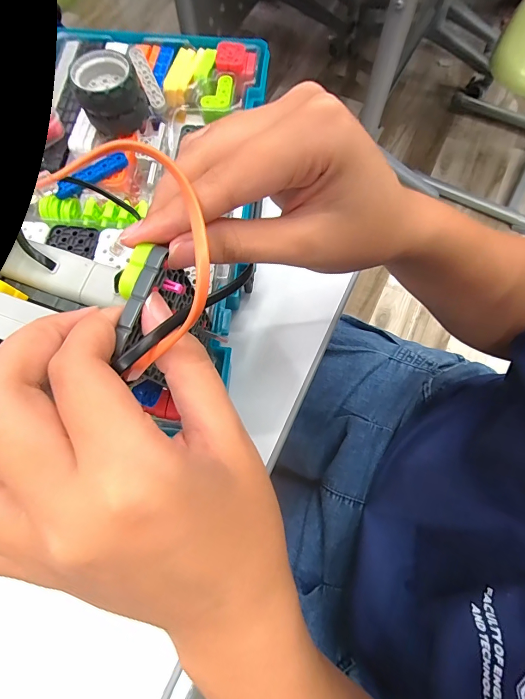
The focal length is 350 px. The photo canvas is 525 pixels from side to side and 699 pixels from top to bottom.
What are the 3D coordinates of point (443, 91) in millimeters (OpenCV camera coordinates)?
(619, -883, 1214)

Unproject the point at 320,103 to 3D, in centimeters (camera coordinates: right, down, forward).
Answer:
(2.0, -8.6, 12.4)

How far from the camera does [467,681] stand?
0.623 ft

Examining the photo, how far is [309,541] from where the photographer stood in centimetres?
36.2

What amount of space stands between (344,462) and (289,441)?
0.234ft

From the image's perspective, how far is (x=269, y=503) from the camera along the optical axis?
13.0 cm

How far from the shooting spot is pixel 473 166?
107.1 cm

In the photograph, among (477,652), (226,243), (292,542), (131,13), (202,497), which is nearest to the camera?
(202,497)

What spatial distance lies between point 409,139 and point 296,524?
1.282 meters

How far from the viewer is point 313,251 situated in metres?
0.152

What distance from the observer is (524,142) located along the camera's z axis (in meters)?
1.074

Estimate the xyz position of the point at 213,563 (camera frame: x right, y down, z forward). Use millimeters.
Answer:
(-15, 68, 112)

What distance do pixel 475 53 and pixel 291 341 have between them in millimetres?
1419

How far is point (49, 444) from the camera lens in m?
0.096

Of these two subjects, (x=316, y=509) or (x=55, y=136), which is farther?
(x=316, y=509)

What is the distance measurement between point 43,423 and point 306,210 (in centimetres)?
12.3

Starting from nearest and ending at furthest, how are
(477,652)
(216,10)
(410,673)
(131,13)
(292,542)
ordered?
(477,652)
(410,673)
(292,542)
(216,10)
(131,13)

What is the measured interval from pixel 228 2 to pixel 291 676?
139.2 cm

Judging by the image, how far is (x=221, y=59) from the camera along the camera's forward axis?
0.310 meters

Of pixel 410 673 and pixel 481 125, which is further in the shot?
pixel 481 125

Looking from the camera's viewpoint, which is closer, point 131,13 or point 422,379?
point 422,379

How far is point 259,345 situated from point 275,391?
0.037 metres

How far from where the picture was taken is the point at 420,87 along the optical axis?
3.934 feet
